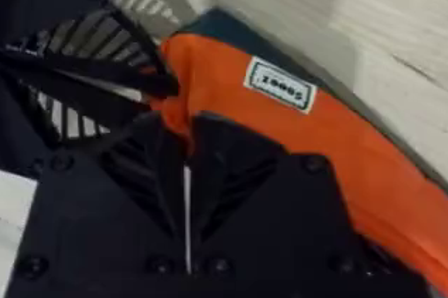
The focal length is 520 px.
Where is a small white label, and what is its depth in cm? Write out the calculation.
Location: (267, 79)
Endpoints: (248, 70), (312, 100)
Size in the image = √((312 - 248)² + (100 - 70)²) = 71 px
Real size ≈ 3.7 cm
Depth = focal length × real size / size in the image = 520 × 3.7 / 71 = 27.1 cm
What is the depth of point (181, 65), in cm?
25.3
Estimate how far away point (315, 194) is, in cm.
13.2
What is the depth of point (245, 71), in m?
0.26
